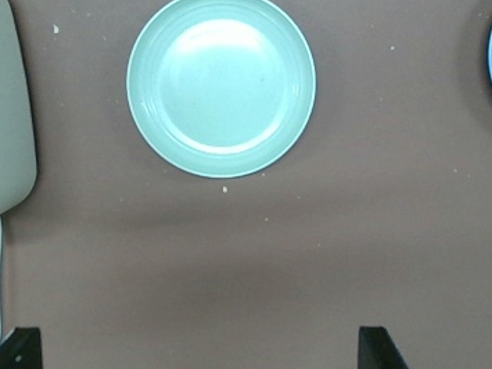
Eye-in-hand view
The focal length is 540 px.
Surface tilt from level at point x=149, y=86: 23 degrees
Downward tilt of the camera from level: 78 degrees
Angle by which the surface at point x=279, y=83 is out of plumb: 79 degrees
